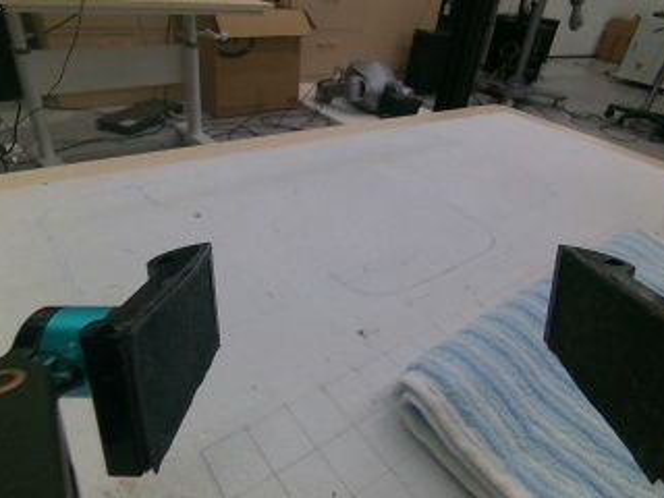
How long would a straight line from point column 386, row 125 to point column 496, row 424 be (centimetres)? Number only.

41.9

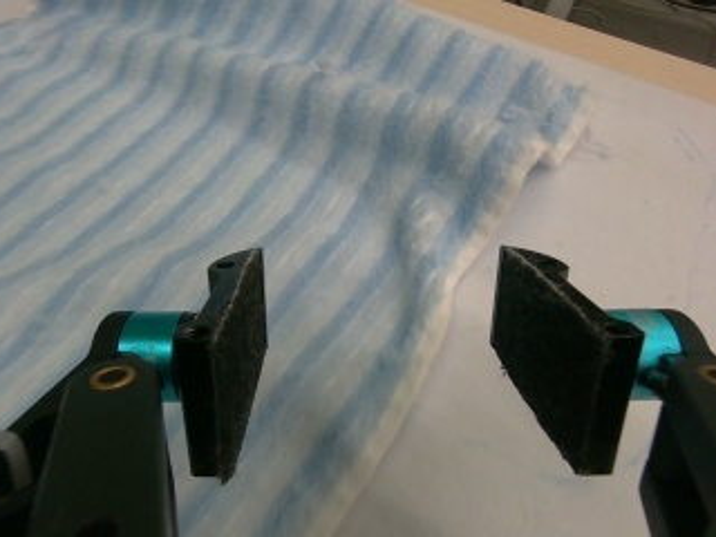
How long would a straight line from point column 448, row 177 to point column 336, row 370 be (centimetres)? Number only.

9.3

